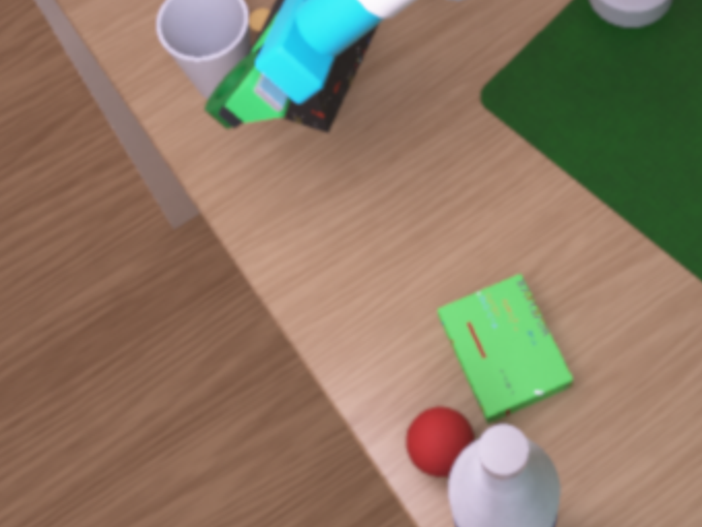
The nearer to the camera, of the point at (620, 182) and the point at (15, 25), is the point at (620, 182).
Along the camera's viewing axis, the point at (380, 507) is 2.00 meters out.
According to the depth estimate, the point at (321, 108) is 1.18 meters from the camera.
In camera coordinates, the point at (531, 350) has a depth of 1.11 meters.
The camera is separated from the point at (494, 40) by 1.25 meters.
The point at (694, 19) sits 1.23 meters from the camera.
